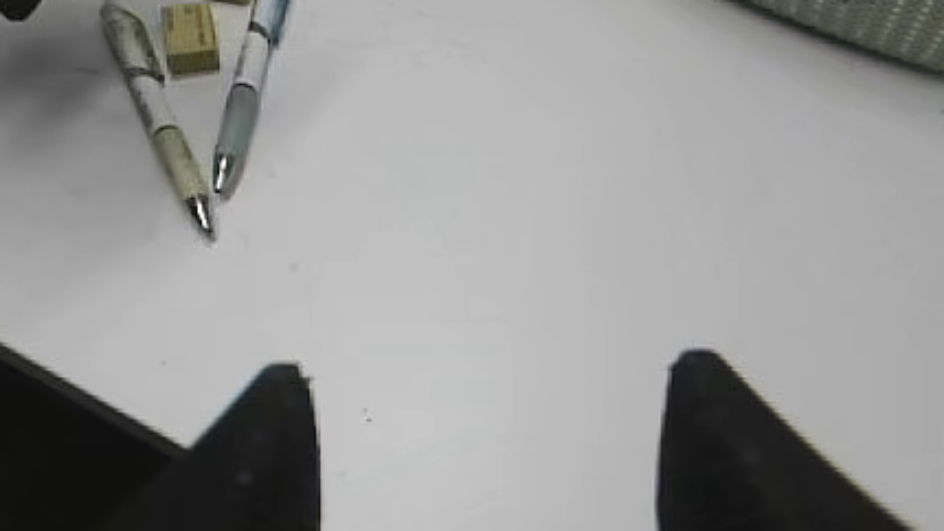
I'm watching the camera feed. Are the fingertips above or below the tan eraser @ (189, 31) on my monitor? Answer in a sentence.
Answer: In the image, the fingertips are below the tan eraser @ (189, 31).
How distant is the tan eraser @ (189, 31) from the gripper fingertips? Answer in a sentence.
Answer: From the fingertips, the distance to the tan eraser @ (189, 31) comes to 38.4 cm.
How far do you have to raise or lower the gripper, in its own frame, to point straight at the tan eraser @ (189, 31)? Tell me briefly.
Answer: Shift 5.0 cm down.
